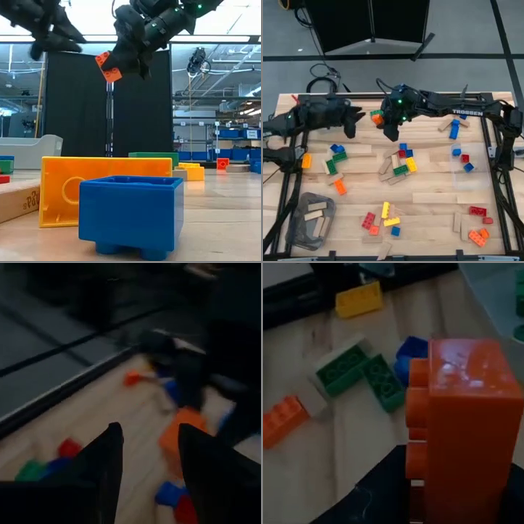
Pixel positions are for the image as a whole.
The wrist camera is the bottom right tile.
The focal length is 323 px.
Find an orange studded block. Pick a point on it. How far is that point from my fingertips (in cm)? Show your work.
Where the fingertips would meet: at (445, 459), depth ≈ 10.9 cm
Orange studded block: at (464, 448), depth ≈ 7.1 cm
Forward = object depth - fingertip depth = 7.1 - 10.9 = -3.8 cm
Right of the fingertips ≈ 0.0 cm
Down from the fingertips ≈ -0.9 cm
Total distance = √(forward² + right² + down²) = √((-3.8)² + 0.0² + (-0.9)²) = 3.9 cm
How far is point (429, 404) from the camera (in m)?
0.066
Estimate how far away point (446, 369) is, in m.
0.074
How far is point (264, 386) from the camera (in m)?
0.437
